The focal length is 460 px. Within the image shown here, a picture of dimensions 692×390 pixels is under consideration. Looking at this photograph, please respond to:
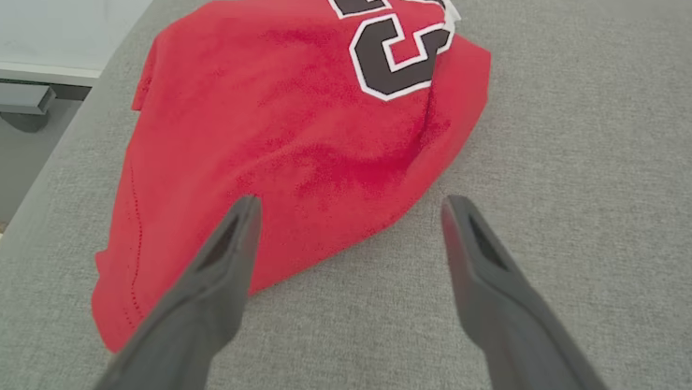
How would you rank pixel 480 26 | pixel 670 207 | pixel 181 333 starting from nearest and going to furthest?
1. pixel 181 333
2. pixel 670 207
3. pixel 480 26

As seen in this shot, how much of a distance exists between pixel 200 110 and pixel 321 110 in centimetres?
6.0

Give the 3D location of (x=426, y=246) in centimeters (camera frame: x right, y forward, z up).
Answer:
(3.8, 21.3, -2.4)

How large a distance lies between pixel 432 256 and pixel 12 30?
67.2cm

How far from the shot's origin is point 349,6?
8.93 inches

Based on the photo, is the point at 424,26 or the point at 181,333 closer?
the point at 181,333

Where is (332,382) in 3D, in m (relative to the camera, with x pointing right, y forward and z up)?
(-0.005, 0.191, -0.076)

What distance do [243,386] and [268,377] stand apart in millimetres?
11

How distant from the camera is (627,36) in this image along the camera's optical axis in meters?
0.287

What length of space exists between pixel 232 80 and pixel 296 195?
0.072m

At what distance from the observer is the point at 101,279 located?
194 millimetres

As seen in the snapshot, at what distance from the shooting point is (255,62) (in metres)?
0.226

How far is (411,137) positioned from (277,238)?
0.077m

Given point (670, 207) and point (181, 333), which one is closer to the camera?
point (181, 333)

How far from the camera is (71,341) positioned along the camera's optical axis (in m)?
0.210

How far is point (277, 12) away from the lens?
0.753 ft

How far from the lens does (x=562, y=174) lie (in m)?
0.228

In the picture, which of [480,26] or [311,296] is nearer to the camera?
[311,296]

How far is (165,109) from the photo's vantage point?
225mm

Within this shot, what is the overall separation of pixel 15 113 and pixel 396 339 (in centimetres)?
71.0

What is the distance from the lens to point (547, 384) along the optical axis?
6.3cm

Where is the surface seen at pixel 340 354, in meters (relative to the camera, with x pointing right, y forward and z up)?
(-0.002, 0.195, -0.066)

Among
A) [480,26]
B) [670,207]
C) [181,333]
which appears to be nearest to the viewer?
[181,333]
